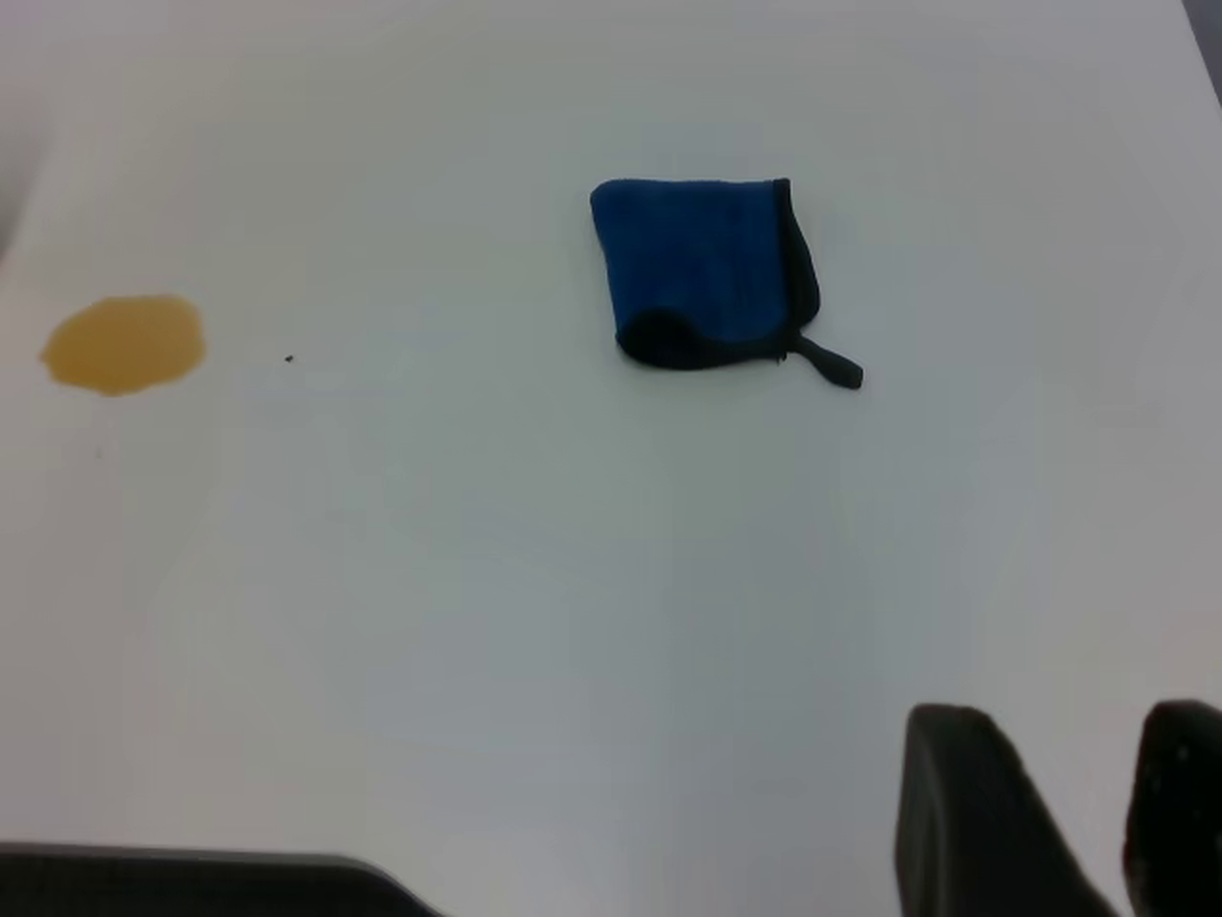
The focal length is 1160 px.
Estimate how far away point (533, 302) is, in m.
0.613
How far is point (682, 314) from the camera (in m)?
0.584
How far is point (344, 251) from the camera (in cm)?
63.1
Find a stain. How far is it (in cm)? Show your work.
Position in the image: (126, 344)
Opposite edges: (43, 359), (203, 332)
Apparent span = sqrt((203 - 43)^2 + (359 - 332)^2) = 162 px
Physical span ≈ 7.9 cm
Distance = focal length * physical span / apparent span = 1160 * 7.9 / 162 = 56.6 cm
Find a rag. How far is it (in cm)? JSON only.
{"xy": [697, 268], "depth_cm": 60.5}
